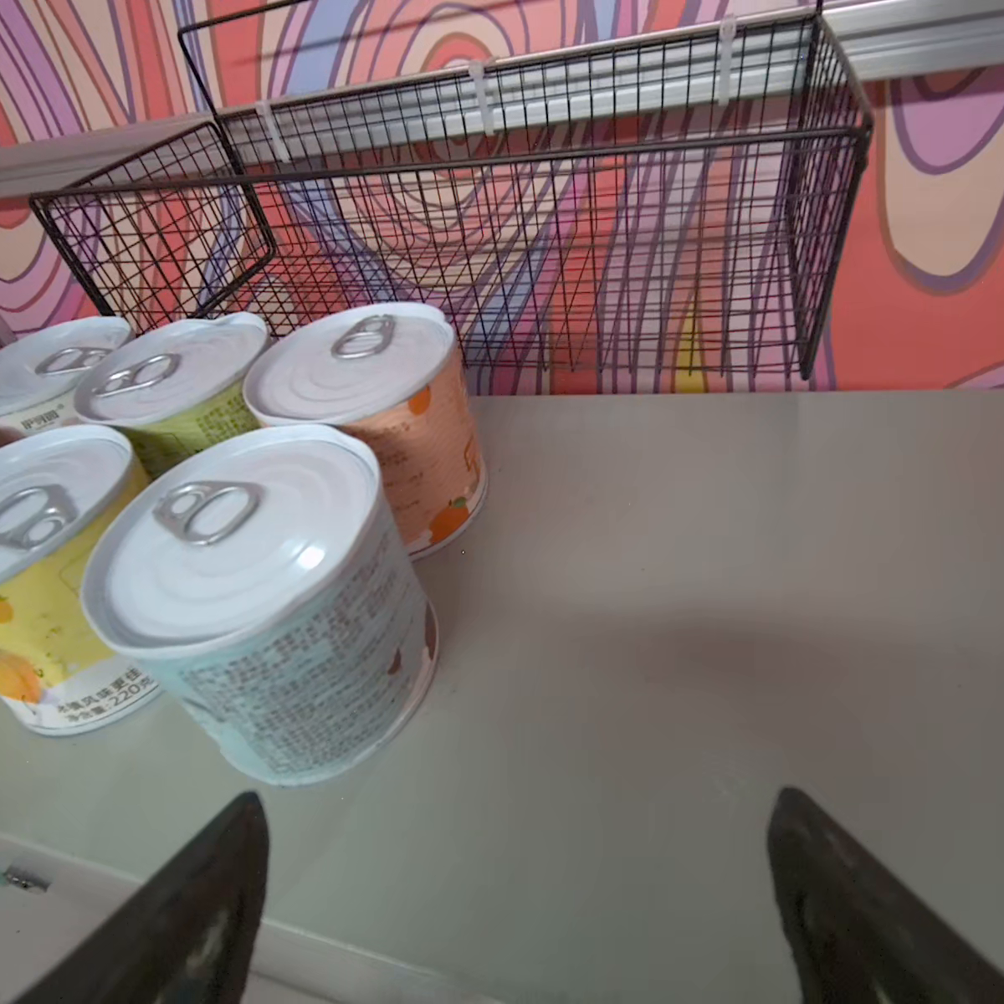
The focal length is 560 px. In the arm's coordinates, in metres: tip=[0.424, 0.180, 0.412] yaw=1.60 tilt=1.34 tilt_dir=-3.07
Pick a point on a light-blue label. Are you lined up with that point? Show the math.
Light-blue label: at (313, 683)
Where the gripper would land, going straight down: (539, 917)
Offset right in the image ≈ -0.048 m
Offset up in the image ≈ 0.038 m
Image right, in the arm's axes = (cos(yaw), sin(yaw)) = (cos(1.60), sin(1.60)) = (-0.029, 1.000)
Image up, in the arm's axes = (-sin(yaw), cos(yaw)) = (-1.000, -0.029)
Move = offset right * image right + offset up * image up = -0.048 * (-0.029, 1.000) + 0.038 * (-1.000, -0.029) = (-0.037, -0.049) m
New position = tip + move = (0.424, 0.180) + (-0.037, -0.049) = (0.387, 0.131) m
Length of the move = sqrt((-0.037)^2 + (-0.049)^2) = 0.061 m
Lined up (within 0.02 m)? 0.061 >= 0.02, so no
